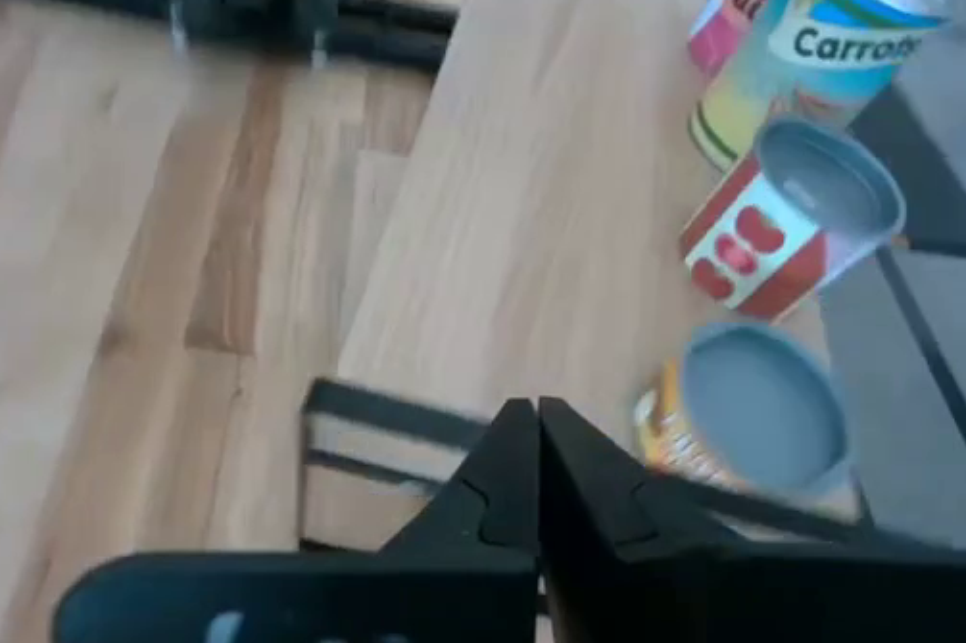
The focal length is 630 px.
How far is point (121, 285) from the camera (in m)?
0.36
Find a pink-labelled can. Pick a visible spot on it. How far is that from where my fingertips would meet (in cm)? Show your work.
Where the fingertips would meet: at (531, 430), depth ≈ 10.9 cm
Pink-labelled can: at (799, 212), depth ≈ 22.1 cm
Ahead = object depth - fingertip depth = 22.1 - 10.9 = 11.2 cm
Right of the fingertips ≈ 10.6 cm
Down from the fingertips ≈ -5.8 cm
Distance = √(ahead² + right² + down²) = √(11.2² + 10.6² + (-5.8)²) = 16.5 cm
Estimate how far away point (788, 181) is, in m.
0.23
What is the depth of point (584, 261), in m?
0.26
